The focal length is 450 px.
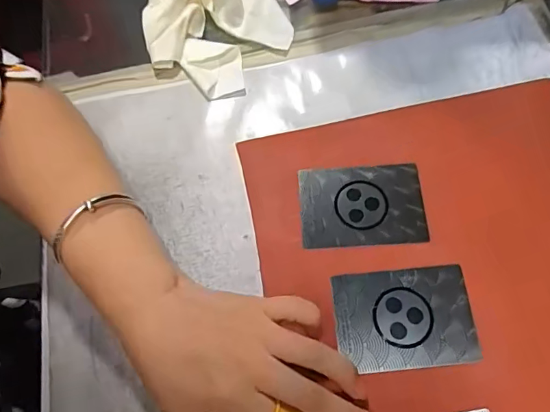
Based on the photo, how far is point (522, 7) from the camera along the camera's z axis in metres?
0.390

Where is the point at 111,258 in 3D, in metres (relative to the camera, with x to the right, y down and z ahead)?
(-0.097, 0.031, 0.271)

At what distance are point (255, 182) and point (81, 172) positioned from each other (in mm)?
116

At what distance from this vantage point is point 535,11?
38.8 cm

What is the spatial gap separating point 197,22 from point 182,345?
288 millimetres

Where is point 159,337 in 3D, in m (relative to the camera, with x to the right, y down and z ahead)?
(-0.064, 0.073, 0.251)

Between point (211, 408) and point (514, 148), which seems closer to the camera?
point (211, 408)

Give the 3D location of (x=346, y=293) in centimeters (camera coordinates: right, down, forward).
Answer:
(4.7, 5.7, 28.9)

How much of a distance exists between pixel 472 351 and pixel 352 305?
77 millimetres

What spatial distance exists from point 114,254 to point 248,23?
0.804 feet

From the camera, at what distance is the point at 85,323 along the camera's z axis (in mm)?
303

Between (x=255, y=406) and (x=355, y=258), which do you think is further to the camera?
(x=355, y=258)

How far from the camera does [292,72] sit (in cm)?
38.2

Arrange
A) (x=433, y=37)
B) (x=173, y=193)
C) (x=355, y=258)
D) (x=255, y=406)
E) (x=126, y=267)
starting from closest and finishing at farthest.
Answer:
(x=255, y=406) < (x=126, y=267) < (x=355, y=258) < (x=173, y=193) < (x=433, y=37)

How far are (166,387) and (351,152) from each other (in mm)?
199

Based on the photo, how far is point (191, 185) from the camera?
1.117 feet

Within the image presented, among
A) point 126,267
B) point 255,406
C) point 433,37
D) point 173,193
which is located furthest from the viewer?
point 433,37

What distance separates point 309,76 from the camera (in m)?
0.377

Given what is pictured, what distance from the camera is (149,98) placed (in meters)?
0.383

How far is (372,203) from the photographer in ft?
1.032

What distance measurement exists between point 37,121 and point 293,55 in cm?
20.7

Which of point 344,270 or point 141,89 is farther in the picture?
point 141,89

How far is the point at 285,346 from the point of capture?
0.813 feet
